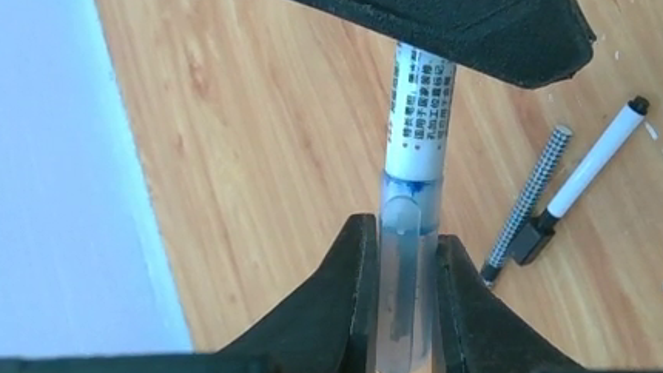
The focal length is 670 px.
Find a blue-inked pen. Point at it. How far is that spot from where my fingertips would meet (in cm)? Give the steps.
Where the fingertips would meet: at (407, 245), depth ≈ 14.9 cm
Blue-inked pen: at (424, 71), depth ≈ 11.7 cm
Forward = object depth - fingertip depth = 11.7 - 14.9 = -3.2 cm
Right of the fingertips ≈ 0.3 cm
Down from the fingertips ≈ -3.4 cm
Total distance = sqrt(forward^2 + right^2 + down^2) = sqrt((-3.2)^2 + 0.3^2 + (-3.4)^2) = 4.7 cm
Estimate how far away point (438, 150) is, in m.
0.123
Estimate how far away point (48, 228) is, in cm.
62.1
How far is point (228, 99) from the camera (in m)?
0.541
